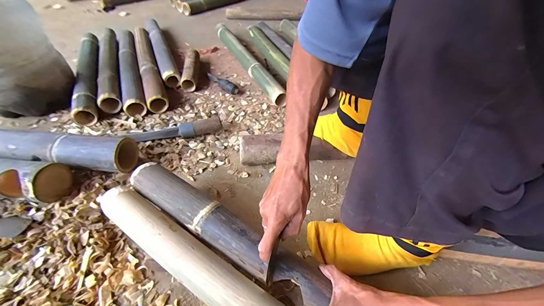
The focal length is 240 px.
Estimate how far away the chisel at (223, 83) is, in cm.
83.0
